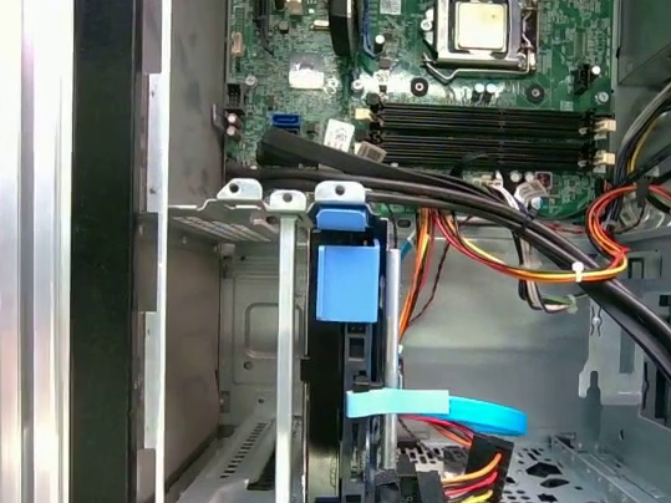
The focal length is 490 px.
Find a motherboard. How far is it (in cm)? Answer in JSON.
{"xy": [443, 82], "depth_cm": 31.0}
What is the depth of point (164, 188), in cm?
15.7
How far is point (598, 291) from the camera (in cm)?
23.8
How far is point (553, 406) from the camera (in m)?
0.336
